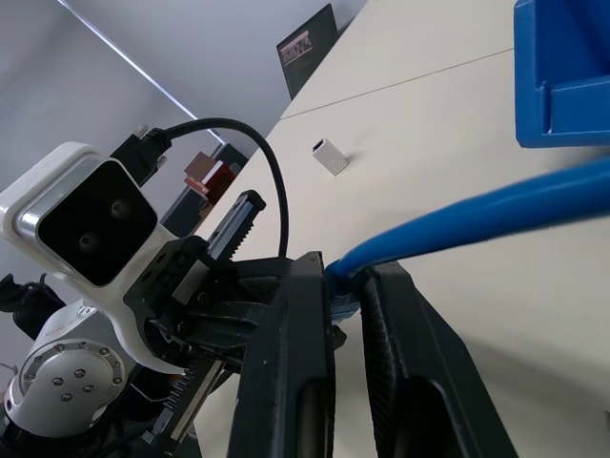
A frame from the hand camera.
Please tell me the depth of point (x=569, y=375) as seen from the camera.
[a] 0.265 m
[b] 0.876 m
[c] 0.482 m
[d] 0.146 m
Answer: [d]
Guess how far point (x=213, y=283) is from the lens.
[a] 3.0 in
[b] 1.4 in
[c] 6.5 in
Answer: [c]
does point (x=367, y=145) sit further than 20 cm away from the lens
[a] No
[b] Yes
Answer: [b]
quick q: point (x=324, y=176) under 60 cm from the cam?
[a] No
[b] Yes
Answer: [b]
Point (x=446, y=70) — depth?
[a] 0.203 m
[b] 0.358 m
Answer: [b]
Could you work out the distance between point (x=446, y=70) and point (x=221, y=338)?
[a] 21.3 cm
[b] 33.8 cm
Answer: [b]
